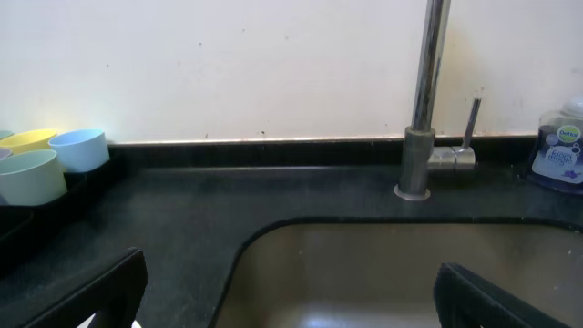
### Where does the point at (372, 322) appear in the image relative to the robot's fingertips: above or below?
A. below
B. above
A

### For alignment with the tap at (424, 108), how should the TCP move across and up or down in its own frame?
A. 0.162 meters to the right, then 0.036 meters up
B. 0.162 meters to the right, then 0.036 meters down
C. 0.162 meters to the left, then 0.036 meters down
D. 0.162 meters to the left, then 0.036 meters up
B

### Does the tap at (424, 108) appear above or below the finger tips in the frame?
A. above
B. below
A

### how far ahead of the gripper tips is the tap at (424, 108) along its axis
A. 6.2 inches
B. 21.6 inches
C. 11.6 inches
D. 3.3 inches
C

